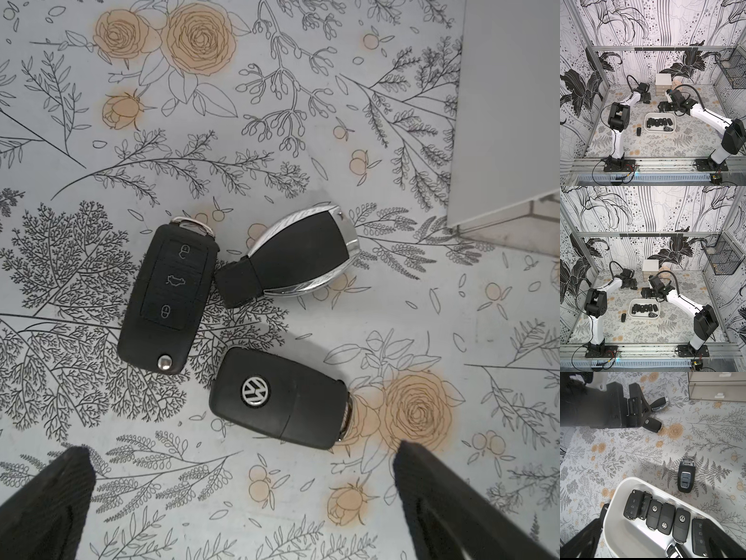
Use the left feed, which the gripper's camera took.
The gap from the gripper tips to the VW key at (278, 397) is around 54 millimetres.
